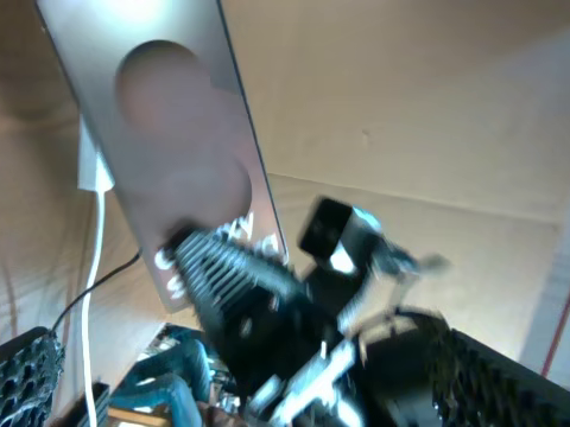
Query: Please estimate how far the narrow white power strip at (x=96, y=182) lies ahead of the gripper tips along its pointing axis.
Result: 34.4 cm
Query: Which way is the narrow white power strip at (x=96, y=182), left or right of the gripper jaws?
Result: left
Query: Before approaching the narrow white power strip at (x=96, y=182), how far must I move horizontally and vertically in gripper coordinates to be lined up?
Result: left: 17.8 cm, down: 9.1 cm
